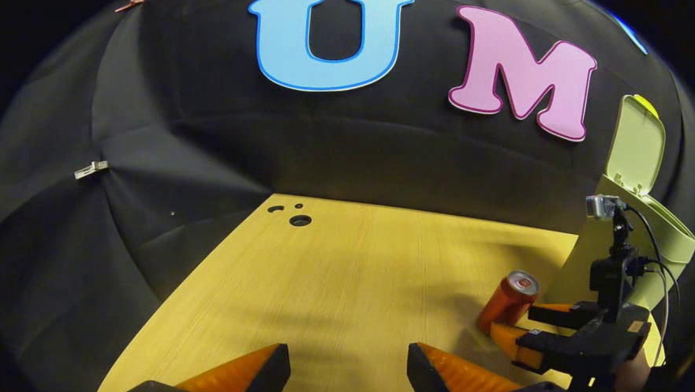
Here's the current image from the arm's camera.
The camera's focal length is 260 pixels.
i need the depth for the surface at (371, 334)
That's 12.3 inches.

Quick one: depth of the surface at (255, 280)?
It's about 16.1 inches away.

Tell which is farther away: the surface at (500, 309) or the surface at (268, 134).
The surface at (268, 134) is more distant.

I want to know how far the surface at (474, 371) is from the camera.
The camera is 3.4 inches from the surface at (474, 371).

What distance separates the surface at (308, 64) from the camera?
That's 17.4 inches.

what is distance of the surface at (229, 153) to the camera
Approximately 23.5 inches.

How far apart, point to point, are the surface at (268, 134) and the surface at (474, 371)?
23.6 inches or so.

